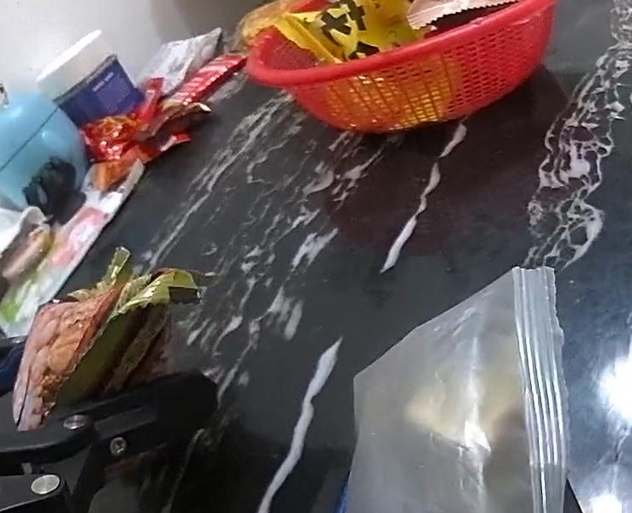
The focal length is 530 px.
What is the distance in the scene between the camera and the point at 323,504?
3.84 inches

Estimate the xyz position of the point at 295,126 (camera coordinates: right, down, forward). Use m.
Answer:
(-0.015, -0.081, 0.323)

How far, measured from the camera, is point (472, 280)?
0.581ft

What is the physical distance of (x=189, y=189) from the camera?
33.0 cm

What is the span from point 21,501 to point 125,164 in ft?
1.093

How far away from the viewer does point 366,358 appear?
175 mm

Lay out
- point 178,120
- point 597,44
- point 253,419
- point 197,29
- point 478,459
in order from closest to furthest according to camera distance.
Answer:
point 478,459, point 253,419, point 597,44, point 178,120, point 197,29

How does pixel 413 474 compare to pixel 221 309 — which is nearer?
pixel 413 474

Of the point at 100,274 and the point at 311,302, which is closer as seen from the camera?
the point at 311,302

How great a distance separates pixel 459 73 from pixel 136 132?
28.6 centimetres

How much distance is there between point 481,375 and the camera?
10.1 centimetres

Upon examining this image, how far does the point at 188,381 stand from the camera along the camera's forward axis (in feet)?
0.490

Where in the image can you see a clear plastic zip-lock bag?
(458, 498)

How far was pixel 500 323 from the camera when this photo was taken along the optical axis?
10.4cm

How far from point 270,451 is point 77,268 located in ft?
0.764

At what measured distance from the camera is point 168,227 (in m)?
0.308

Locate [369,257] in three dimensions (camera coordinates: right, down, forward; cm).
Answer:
(2.1, 0.1, 20.9)

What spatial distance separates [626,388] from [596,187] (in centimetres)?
9.0
